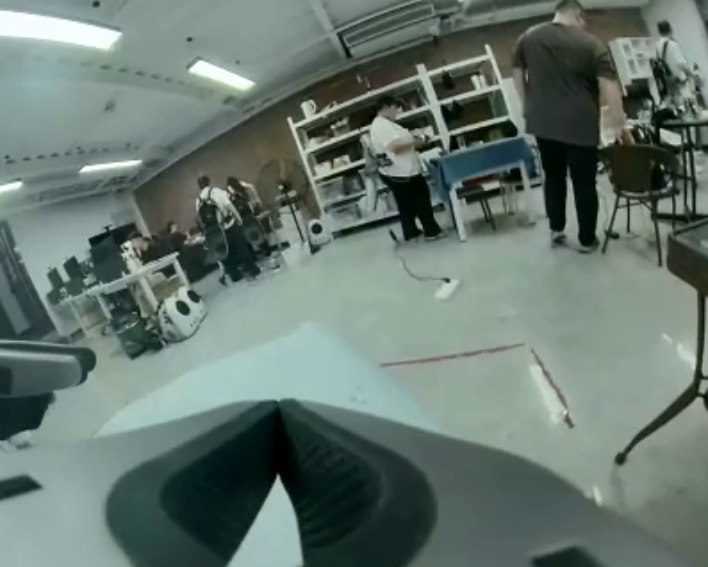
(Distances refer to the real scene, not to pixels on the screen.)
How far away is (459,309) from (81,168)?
5280 millimetres

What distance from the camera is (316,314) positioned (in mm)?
2040

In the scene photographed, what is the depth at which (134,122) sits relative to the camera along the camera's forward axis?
2.792m

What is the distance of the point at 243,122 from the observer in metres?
4.215

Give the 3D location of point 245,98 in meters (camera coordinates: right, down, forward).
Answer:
(-1.785, -3.351, 3.949)

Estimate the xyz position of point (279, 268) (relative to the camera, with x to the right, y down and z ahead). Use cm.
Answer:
(-101.4, -20.6, 359.2)

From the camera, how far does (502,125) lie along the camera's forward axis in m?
3.461

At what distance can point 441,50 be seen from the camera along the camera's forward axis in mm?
3444

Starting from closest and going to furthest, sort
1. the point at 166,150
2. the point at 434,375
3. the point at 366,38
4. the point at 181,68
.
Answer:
the point at 434,375, the point at 181,68, the point at 366,38, the point at 166,150

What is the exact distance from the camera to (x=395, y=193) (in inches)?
109.02

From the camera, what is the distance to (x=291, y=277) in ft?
10.233

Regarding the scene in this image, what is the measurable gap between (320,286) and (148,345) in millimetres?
1823

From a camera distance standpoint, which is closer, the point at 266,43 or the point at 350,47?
the point at 266,43

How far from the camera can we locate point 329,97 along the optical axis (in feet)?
12.922

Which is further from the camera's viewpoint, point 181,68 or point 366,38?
point 366,38

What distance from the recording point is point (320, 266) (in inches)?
124.90

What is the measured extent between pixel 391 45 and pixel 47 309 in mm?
7529

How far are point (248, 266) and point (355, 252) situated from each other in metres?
1.508

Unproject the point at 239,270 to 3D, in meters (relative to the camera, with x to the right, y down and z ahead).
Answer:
(-1.620, -0.186, 3.620)

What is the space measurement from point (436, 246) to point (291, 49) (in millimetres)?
3361

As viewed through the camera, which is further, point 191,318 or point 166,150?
point 166,150

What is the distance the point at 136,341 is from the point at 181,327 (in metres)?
0.567

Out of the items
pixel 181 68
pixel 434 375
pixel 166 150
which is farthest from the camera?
pixel 166 150
